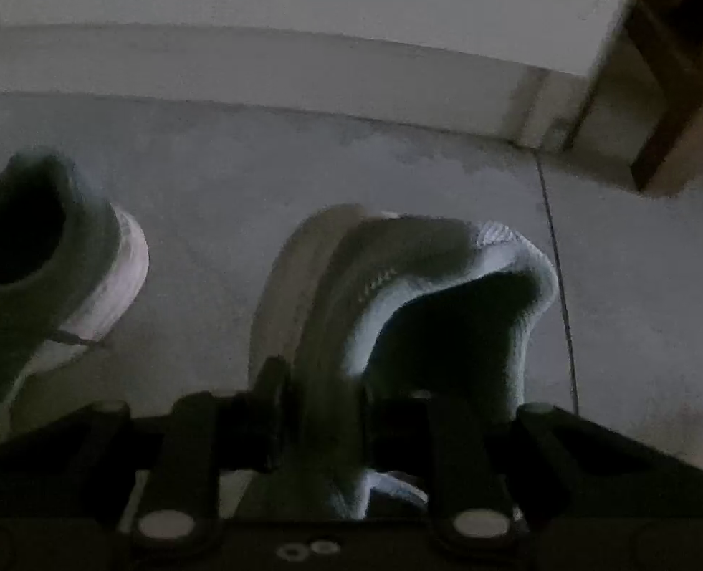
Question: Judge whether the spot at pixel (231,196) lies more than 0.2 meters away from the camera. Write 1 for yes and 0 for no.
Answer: 1

